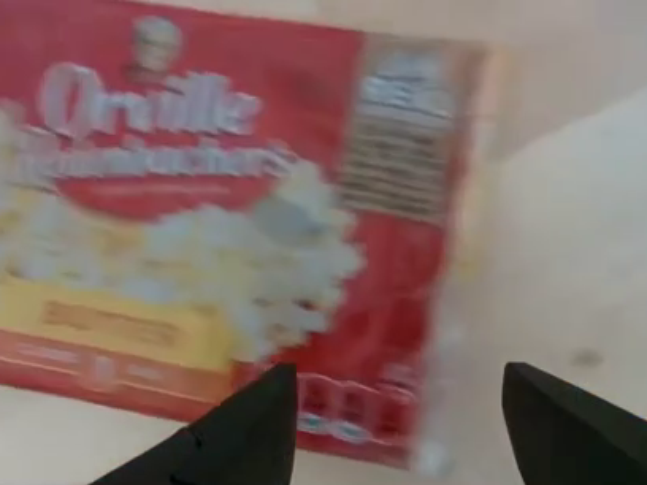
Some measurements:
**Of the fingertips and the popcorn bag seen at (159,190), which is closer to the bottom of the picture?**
The fingertips.

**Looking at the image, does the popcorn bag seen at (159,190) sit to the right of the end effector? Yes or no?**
no

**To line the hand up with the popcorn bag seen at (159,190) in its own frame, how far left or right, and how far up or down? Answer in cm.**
Left 5.4 cm, up 3.7 cm.

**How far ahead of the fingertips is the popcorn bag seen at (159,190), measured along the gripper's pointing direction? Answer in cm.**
Approx. 2.2 cm.

